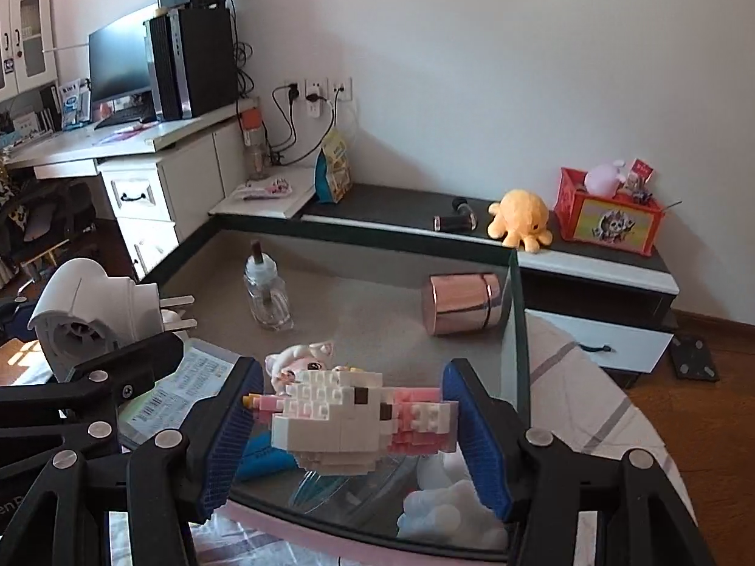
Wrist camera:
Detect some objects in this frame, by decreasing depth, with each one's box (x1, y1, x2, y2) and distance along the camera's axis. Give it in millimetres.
1. black computer monitor: [88, 5, 157, 104]; 1156 mm
2. black computer tower: [167, 7, 238, 118]; 1009 mm
3. black computer tower: [145, 15, 185, 121]; 911 mm
4. orange octopus plush: [488, 190, 553, 253]; 908 mm
5. red toy box: [555, 168, 664, 257]; 882 mm
6. copper metal canister: [422, 273, 502, 336]; 258 mm
7. white plush toy: [398, 449, 508, 550]; 125 mm

